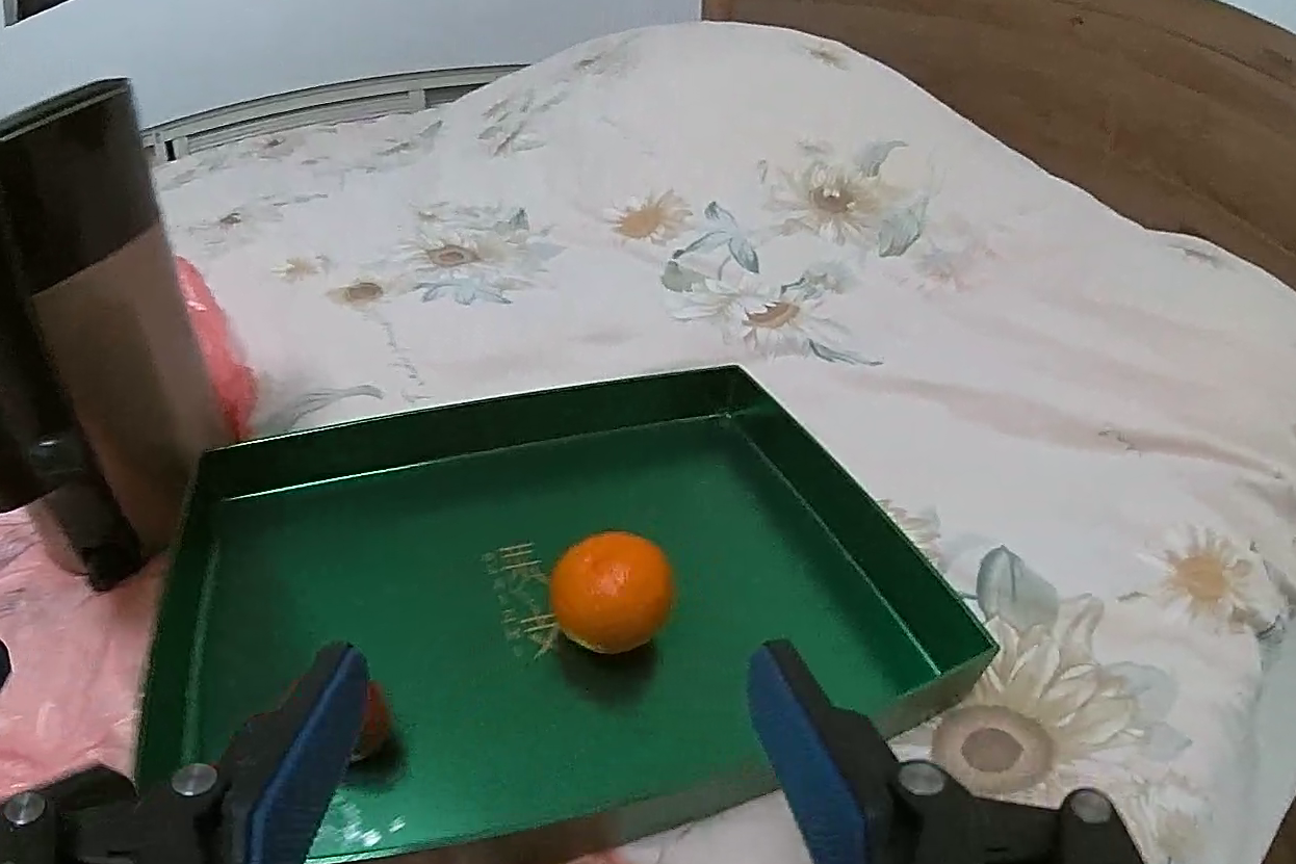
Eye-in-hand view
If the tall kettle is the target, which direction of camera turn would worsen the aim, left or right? right
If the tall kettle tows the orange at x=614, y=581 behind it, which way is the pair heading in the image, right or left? left
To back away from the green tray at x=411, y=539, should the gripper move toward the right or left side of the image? right
